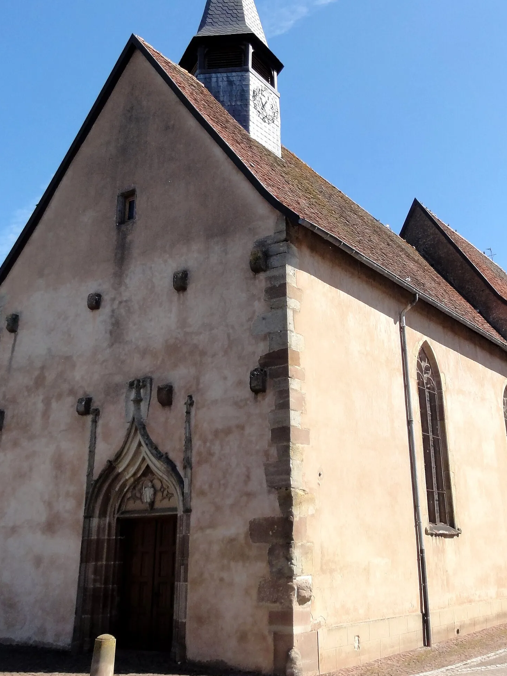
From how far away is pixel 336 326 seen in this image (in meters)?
10.6

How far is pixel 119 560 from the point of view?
36.2ft

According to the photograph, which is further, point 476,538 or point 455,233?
point 455,233

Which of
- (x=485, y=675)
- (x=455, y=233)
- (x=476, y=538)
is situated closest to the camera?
(x=485, y=675)

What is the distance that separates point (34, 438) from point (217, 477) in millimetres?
4256

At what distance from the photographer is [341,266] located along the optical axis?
11032 mm

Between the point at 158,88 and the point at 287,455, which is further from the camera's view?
the point at 158,88

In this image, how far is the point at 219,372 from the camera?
1005cm

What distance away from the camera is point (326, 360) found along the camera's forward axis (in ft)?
33.2

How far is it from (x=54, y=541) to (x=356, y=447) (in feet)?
16.6

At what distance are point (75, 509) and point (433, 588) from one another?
233 inches

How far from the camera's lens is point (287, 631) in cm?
842

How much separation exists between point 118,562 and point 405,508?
15.0 ft

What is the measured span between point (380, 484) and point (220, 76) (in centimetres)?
929

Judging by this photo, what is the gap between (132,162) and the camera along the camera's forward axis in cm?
1270

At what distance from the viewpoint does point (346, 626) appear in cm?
936

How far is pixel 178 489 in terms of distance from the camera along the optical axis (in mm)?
9985

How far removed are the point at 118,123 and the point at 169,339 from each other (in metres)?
4.90

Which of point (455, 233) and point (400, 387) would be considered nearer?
point (400, 387)

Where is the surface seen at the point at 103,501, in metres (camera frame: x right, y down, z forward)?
(-2.32, 2.53, 11.07)

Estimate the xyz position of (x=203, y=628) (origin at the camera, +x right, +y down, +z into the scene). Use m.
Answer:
(-0.65, 3.77, 9.24)

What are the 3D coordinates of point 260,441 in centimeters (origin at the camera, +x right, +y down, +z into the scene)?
(9, 136, 928)

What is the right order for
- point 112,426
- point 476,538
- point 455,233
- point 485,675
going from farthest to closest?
point 455,233
point 476,538
point 112,426
point 485,675
